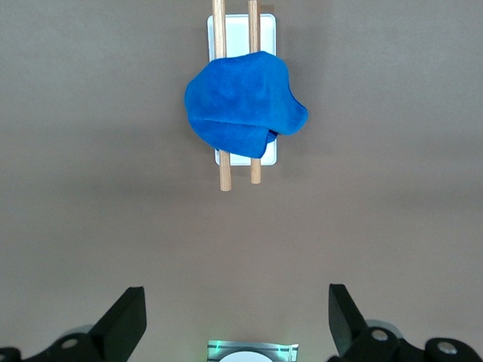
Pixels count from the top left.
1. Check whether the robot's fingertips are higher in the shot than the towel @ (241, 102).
No.
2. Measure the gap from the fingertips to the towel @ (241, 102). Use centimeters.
26.2 cm.
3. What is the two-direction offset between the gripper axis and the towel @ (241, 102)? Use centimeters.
1.1 cm left and 13.0 cm up.
